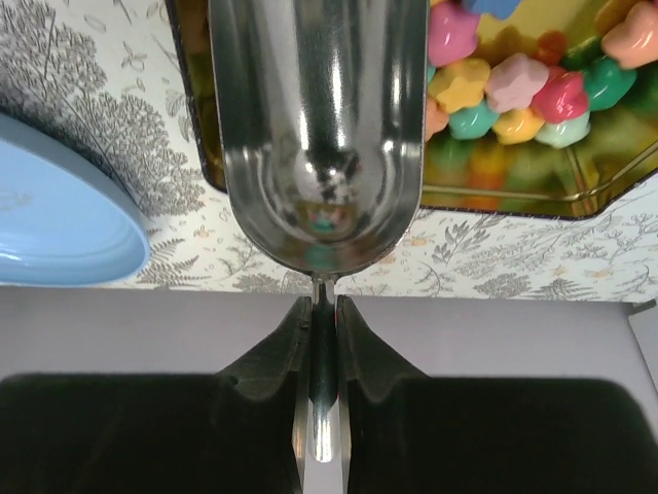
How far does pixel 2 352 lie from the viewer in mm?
416

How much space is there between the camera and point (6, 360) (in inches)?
16.25

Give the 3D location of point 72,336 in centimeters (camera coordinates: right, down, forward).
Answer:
(-27.4, 9.0, 42.6)

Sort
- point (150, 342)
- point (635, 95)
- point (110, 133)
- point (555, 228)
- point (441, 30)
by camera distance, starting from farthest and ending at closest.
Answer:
point (150, 342), point (555, 228), point (110, 133), point (635, 95), point (441, 30)

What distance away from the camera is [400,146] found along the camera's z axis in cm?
11.7

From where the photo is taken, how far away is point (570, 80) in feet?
0.501

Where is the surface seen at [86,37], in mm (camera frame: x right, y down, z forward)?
(-96, -84, 157)

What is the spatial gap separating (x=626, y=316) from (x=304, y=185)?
0.530 m

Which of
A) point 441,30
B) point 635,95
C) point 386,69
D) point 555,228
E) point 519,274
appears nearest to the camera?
point 386,69

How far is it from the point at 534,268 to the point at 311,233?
0.300 metres

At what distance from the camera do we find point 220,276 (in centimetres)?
37.0

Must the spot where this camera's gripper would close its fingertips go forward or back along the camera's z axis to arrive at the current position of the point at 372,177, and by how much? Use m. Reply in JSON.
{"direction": "back", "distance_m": 0.030}

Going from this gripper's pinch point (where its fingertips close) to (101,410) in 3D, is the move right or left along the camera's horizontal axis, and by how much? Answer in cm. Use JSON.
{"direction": "left", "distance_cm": 1.7}

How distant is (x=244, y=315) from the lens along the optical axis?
0.443 metres

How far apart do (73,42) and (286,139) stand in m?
0.113

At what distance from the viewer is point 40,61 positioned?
0.167 meters

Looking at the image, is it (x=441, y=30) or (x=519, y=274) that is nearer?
(x=441, y=30)

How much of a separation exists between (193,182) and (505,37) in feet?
0.586

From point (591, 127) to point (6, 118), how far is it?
264 mm

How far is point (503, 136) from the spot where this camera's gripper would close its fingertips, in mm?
110

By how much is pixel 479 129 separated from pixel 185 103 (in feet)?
0.440

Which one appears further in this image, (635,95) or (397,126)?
(635,95)

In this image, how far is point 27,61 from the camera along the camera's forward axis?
0.548 ft

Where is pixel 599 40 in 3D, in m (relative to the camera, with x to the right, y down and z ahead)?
(0.105, -0.082, 0.154)

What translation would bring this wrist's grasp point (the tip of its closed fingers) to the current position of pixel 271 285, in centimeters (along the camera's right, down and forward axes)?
(-5.4, 1.4, 24.1)

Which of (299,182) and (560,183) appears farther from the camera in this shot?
(560,183)

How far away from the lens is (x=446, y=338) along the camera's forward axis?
1.491 feet
